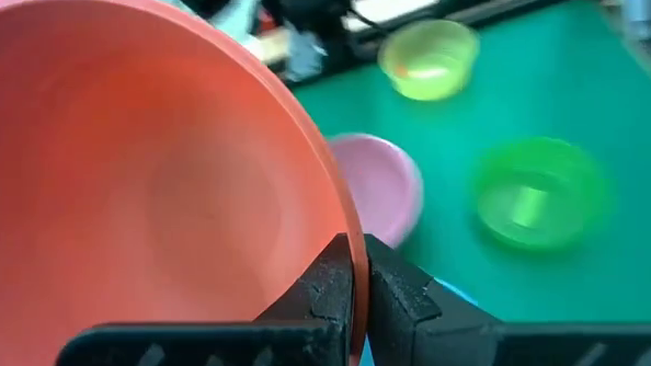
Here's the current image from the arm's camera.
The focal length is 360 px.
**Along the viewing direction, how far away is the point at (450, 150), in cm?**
44.5cm.

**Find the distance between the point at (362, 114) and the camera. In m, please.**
I'd say 0.521m.

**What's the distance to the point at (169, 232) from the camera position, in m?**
Somewhere near 0.140m.

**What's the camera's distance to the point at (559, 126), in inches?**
16.3in or so.

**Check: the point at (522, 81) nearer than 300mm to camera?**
No.

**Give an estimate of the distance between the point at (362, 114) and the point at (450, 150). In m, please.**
0.142m or so.

